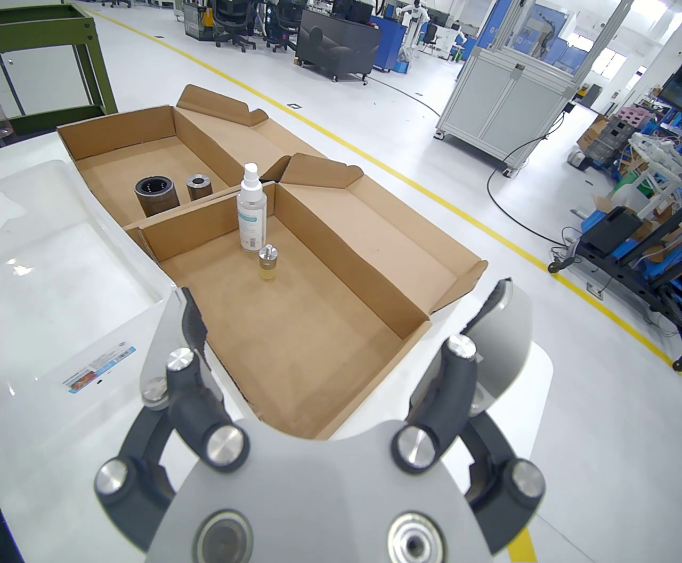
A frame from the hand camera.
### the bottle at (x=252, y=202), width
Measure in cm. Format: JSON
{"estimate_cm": 4.0}

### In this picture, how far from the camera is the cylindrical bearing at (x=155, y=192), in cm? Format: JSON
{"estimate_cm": 35.3}

